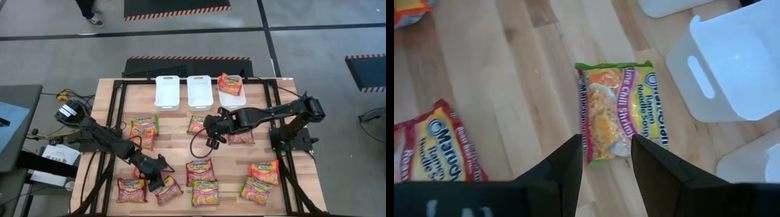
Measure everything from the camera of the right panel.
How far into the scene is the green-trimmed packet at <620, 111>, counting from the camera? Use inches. Roughly 9.8 in.
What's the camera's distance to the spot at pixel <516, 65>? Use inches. Roughly 11.0 in.
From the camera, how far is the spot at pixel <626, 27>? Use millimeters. Roughly 310 mm.
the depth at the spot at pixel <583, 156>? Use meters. Roughly 0.261 m.
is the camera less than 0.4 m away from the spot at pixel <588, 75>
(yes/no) Yes.
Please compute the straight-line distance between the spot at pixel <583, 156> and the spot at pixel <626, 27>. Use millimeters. Roughly 210 mm.
